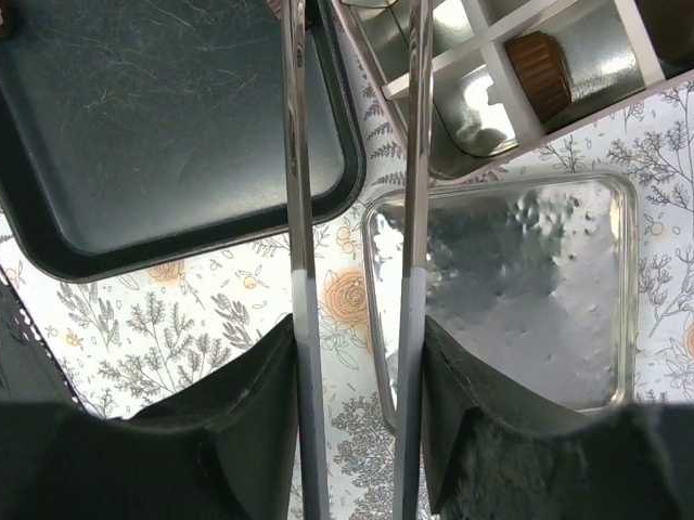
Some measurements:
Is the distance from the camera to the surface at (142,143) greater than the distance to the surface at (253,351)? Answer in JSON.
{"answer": true}

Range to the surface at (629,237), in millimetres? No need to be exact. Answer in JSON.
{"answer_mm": 316}

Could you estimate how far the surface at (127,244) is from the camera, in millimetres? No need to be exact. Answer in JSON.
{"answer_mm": 340}

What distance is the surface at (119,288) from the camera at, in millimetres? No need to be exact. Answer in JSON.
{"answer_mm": 350}

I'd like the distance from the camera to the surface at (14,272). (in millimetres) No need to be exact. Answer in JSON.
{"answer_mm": 351}

